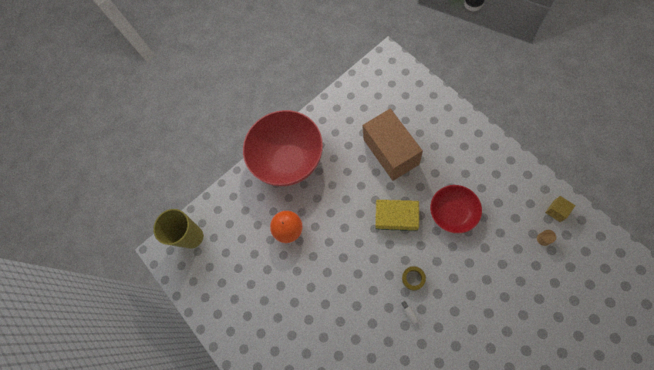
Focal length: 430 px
Along the optical axis, the point at 230,35 lies beyond the bowl at pixel 456,209 by 113.2 cm.
Along the optical axis, the point at 24,28 lies beyond the cylinder at pixel 546,237 by 136.4 cm.
From the camera's viewpoint, the farther of the box at pixel 392,144 and the point at 65,69 is the point at 65,69.
The z-distance from the camera to the plug at pixel 409,312 is 87.7 cm.
The Euclidean distance from the plug at pixel 409,312 to the bowl at pixel 456,209 measures 24.6 cm.
The distance from the camera to the point at 417,206 is 92.8 cm.
